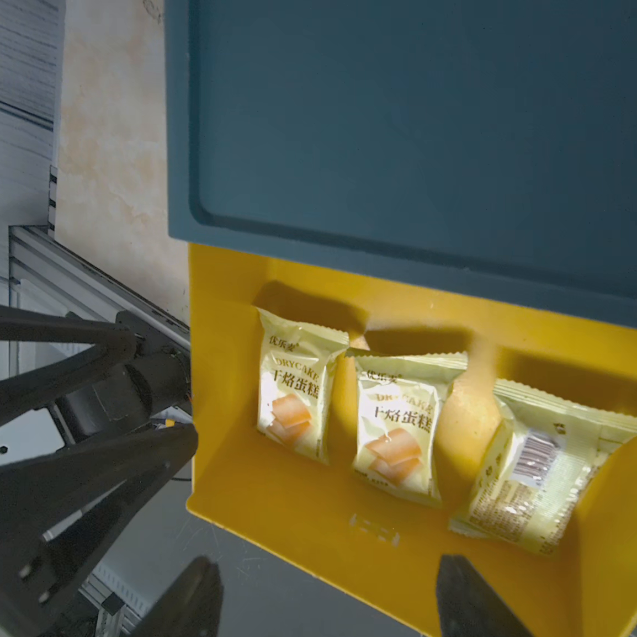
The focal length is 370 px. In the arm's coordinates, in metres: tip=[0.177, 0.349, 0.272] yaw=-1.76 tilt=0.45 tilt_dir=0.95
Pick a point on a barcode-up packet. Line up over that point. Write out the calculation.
Barcode-up packet: pixel (543, 470)
Going straight down, the gripper lands at: (426, 401)
Offset right in the picture ≈ 0.054 m
Offset up in the picture ≈ -0.017 m
Picture right, in the arm's axes = (cos(yaw), sin(yaw)) = (cos(-1.76), sin(-1.76)) = (-0.188, -0.982)
Picture up, in the arm's axes = (-sin(yaw), cos(yaw)) = (0.982, -0.188)
Move = offset right * picture right + offset up * picture up = 0.054 * (-0.188, -0.982) + (-0.017) * (0.982, -0.188) = (-0.027, -0.050) m
New position = tip + move = (0.177, 0.349) + (-0.027, -0.050) = (0.150, 0.299) m
Distance to move = sqrt((-0.027)^2 + (-0.050)^2) = 0.057 m
Lined up before moving (within 0.02 m)? 0.057 >= 0.02, so no
